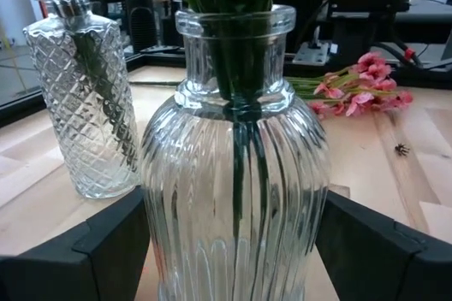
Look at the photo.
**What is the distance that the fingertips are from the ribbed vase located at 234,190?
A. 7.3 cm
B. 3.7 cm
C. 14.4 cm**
B. 3.7 cm

